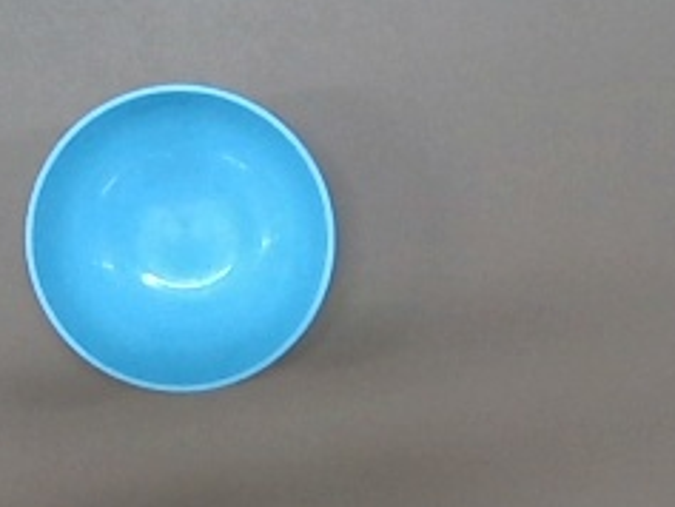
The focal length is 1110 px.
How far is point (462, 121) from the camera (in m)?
0.53
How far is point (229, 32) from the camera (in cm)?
51.5
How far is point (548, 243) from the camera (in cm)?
53.9
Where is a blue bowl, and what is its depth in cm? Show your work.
Position in the image: (178, 229)
Edges: (27, 239), (334, 239)
Span in the image = 334 - 27 = 307 px
Real span: about 13.5 cm
Depth = focal length * real span / span in the image = 1110 * 13.5 / 307 = 48.8 cm
